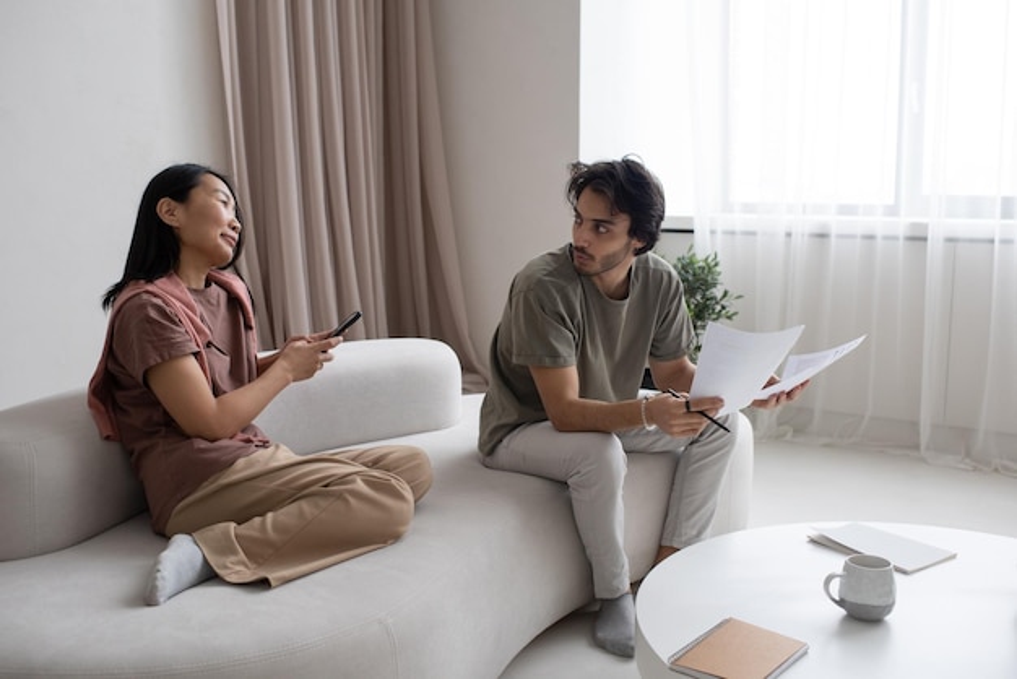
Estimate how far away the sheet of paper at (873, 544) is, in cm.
183.4
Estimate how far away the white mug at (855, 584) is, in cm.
154.8
